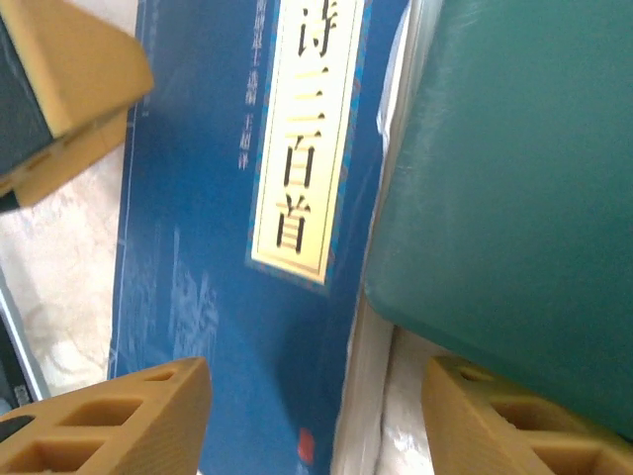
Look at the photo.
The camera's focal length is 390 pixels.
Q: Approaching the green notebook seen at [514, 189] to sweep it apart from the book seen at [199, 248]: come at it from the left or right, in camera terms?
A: Left
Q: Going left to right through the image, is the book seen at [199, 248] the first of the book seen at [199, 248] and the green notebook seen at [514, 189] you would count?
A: Yes
